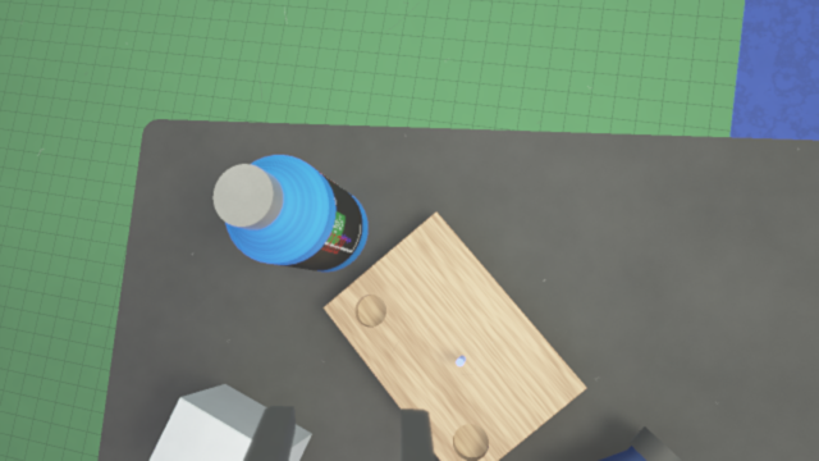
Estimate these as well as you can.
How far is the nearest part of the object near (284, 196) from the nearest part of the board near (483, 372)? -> 1.5 cm
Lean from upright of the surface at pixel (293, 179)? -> 33 degrees
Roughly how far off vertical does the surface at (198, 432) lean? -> 90 degrees
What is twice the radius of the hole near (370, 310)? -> 2.1 cm
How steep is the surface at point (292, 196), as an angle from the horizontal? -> 57 degrees
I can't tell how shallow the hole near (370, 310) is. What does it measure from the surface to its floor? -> 0.8 cm
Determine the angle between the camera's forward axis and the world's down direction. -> 12 degrees
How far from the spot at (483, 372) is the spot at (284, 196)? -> 16.2 cm
